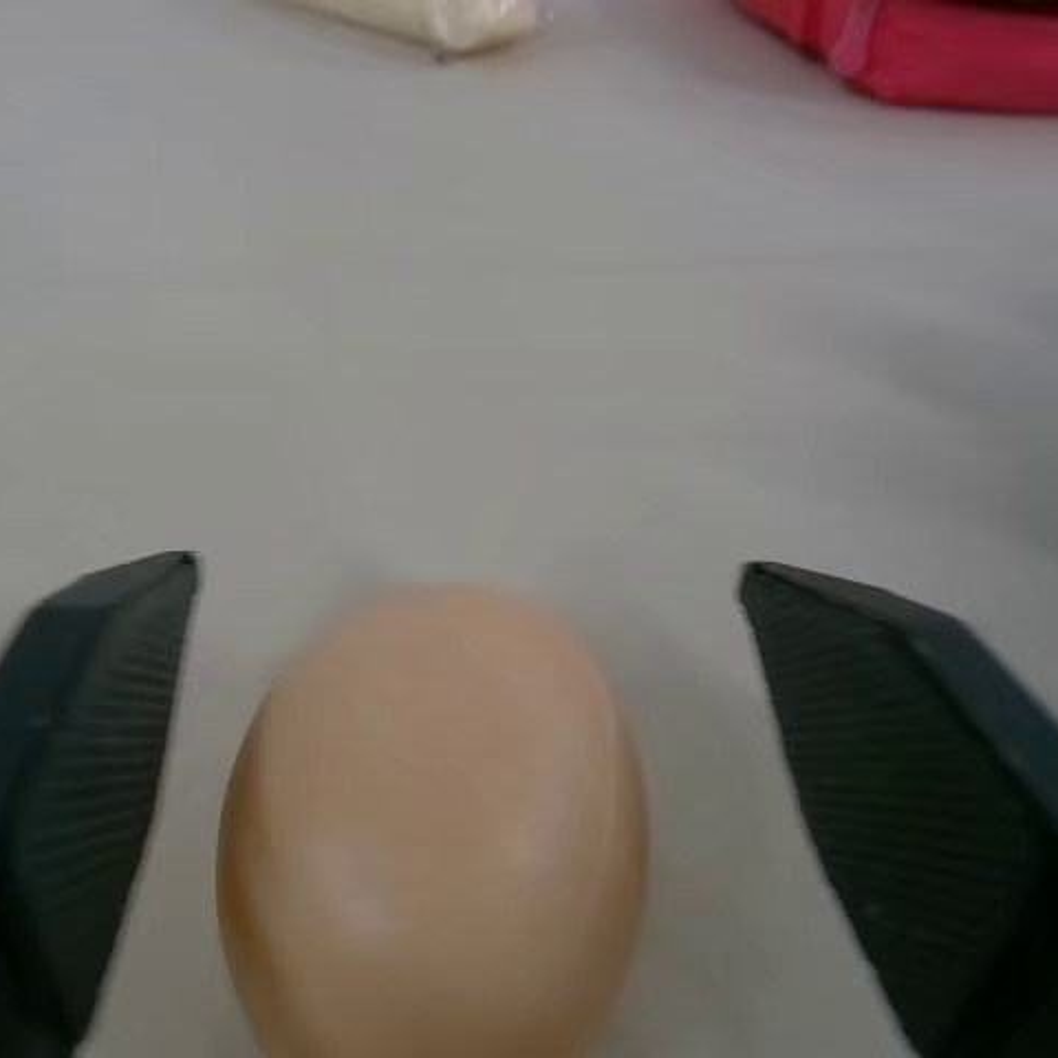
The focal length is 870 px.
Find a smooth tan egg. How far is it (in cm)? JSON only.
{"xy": [435, 880], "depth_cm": 6.6}
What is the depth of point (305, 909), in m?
0.069
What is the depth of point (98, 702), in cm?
7.3
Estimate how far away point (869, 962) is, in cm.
7.1
